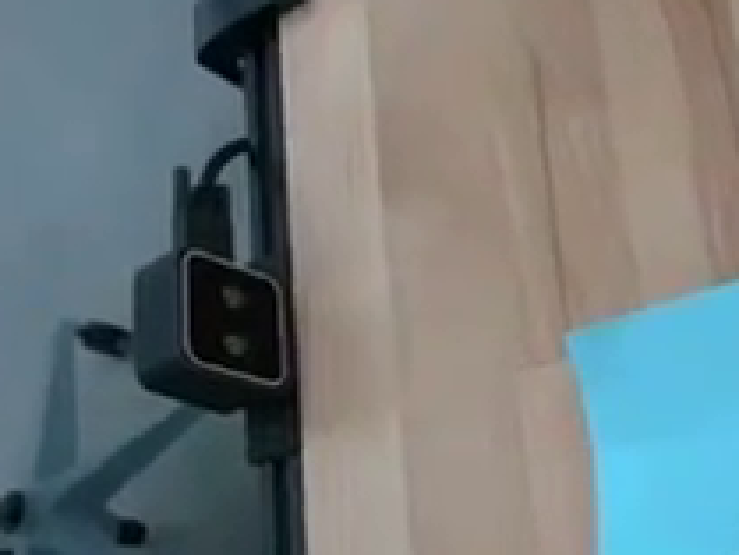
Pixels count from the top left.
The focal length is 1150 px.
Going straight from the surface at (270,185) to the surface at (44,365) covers 1.495 m.
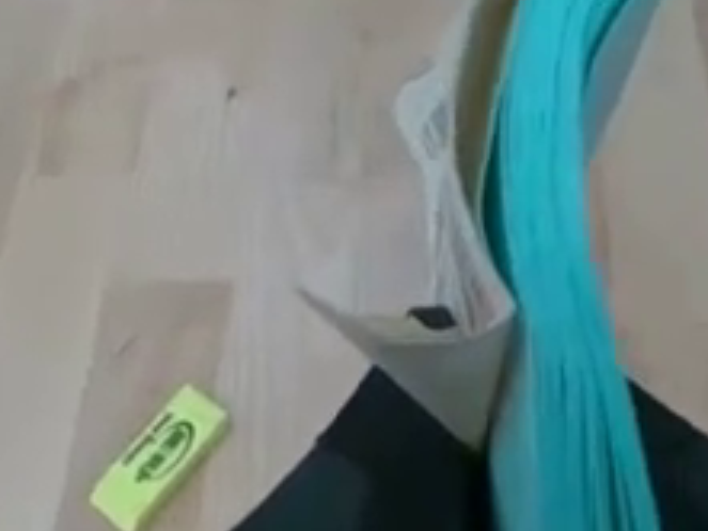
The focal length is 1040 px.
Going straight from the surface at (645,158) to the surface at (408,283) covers 0.107 m.
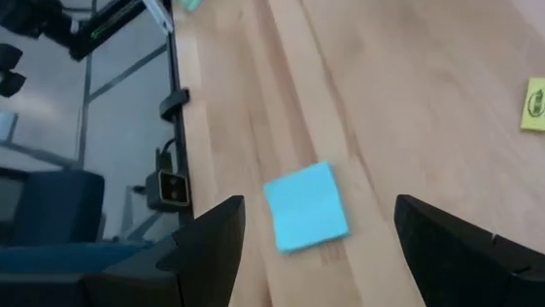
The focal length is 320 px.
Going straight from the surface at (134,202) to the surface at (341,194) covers 1.611 m.
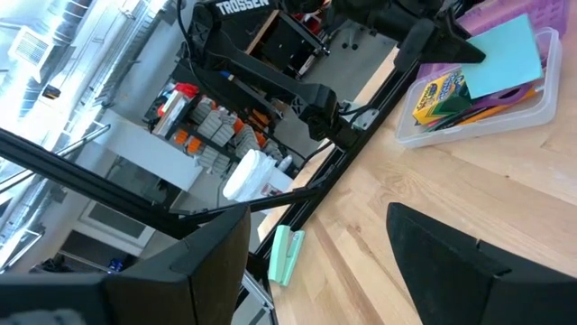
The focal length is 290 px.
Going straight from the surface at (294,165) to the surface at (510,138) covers 2.509 m.
